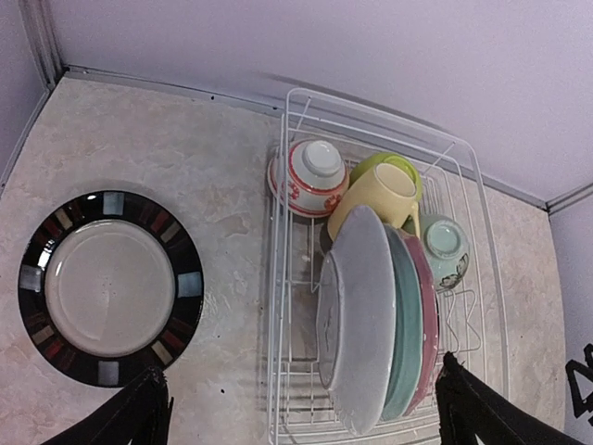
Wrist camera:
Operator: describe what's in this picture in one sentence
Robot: A white wire dish rack holding upright plates, mugs and bowls sits on a light counter, with a black-rimmed plate lying to its left.
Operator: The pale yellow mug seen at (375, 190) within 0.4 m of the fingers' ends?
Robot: Yes
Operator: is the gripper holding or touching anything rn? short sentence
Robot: No, the gripper doesn't appear to be holding anything.
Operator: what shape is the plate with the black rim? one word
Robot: Round
